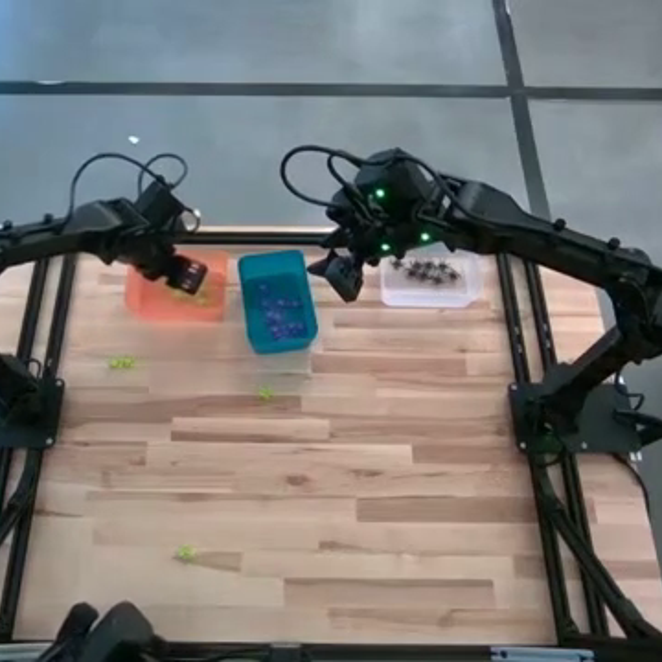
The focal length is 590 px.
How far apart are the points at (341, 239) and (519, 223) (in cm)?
27.0
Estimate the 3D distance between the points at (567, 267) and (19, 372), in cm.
77.8
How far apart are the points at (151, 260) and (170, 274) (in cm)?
5.6
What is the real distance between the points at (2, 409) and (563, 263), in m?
0.85
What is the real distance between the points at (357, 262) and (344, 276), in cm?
4.8
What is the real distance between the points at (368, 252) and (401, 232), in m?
0.06
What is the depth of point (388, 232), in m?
0.75
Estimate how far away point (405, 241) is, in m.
0.75
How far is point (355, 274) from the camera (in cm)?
77.3
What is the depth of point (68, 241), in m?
0.80
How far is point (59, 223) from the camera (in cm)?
79.9
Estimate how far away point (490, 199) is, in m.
0.68
